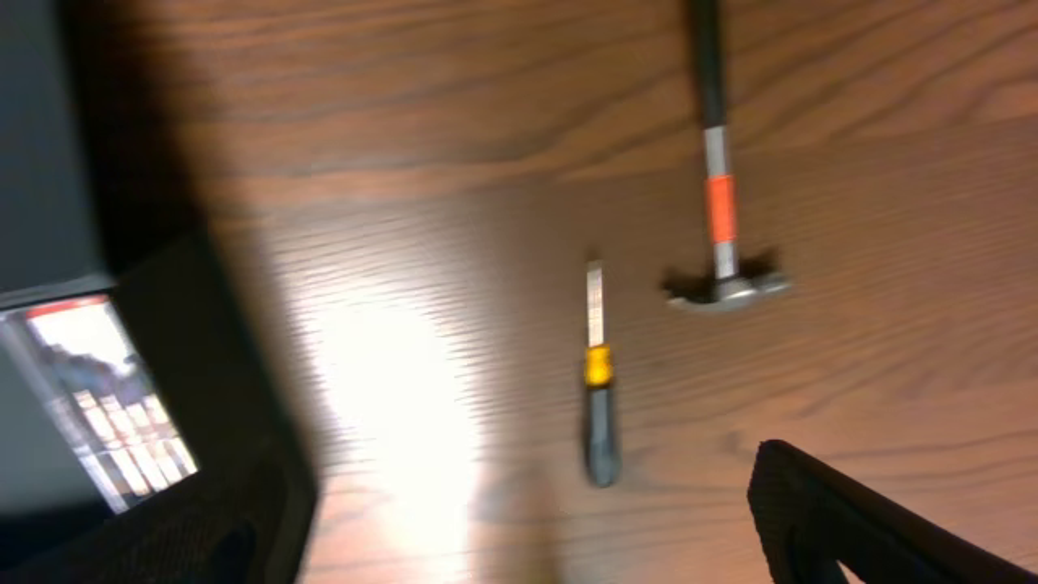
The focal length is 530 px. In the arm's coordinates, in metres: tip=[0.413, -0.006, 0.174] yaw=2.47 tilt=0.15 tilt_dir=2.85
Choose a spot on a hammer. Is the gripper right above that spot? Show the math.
Hammer: pixel (733, 289)
Spot straight below the gripper: (464, 226)
Offset right in the image ≈ 0.142 m
Offset up in the image ≈ -0.034 m
Image right, in the arm's axes = (cos(yaw), sin(yaw)) = (cos(2.47), sin(2.47)) = (-0.783, 0.622)
Image up, in the arm's axes = (-sin(yaw), cos(yaw)) = (-0.622, -0.783)
Move = offset right × image right + offset up × image up = 0.142 × (-0.783, 0.622) + (-0.034) × (-0.622, -0.783) = (-0.090, 0.115) m
Target = tip + move = (0.413, -0.006) + (-0.090, 0.115) = (0.323, 0.109) m
Distance to move = √((-0.090)² + 0.115²) = 0.146 m
Lined up (within 0.02 m)? 0.146 ≥ 0.02, so no
